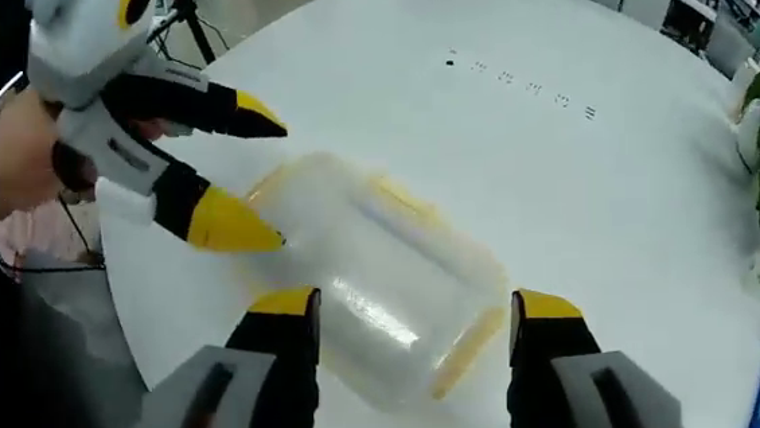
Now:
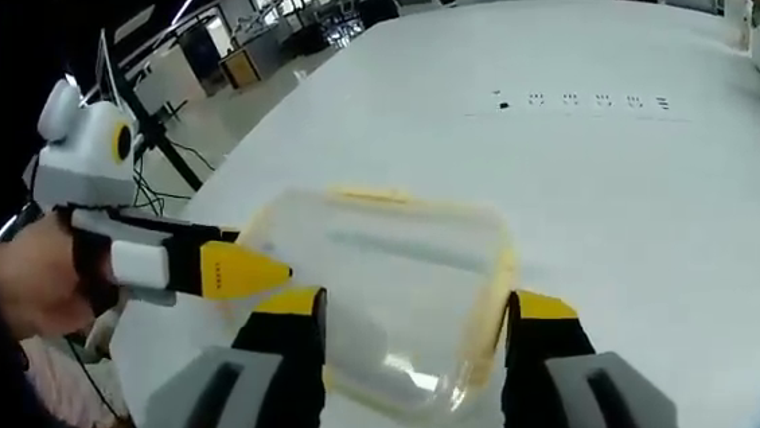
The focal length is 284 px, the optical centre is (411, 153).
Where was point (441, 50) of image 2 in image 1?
[444, 4]
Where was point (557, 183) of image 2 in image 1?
[447, 128]
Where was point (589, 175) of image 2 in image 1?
[476, 133]
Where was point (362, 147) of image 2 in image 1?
[339, 59]
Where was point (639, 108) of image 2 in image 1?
[564, 108]
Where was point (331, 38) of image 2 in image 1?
out of view
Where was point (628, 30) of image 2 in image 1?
[621, 49]
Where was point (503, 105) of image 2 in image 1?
[453, 63]
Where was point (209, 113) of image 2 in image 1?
out of view
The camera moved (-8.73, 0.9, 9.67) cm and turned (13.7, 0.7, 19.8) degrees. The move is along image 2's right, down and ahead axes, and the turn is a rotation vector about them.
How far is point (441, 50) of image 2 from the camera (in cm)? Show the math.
Same point in image 1: (444, 4)
Lens distortion: too large to triangulate
Estimated depth: about 53.6 cm
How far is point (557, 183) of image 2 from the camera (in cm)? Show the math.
Same point in image 1: (447, 128)
Lens distortion: too large to triangulate
Estimated depth: about 21.9 cm
